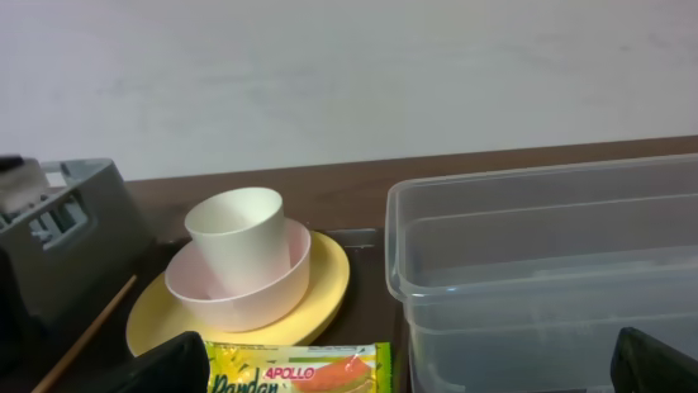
Does a band rising from the image's bottom edge touch the green-and-orange snack wrapper before it touches the cup? -> Yes.
If only the gripper can be moved, which way, left or right, should it go in the camera image to line up with the cup? -> Left.
What sign is the cup's horizontal offset from centre if leftward counts as positive, negative or positive? -> Positive.
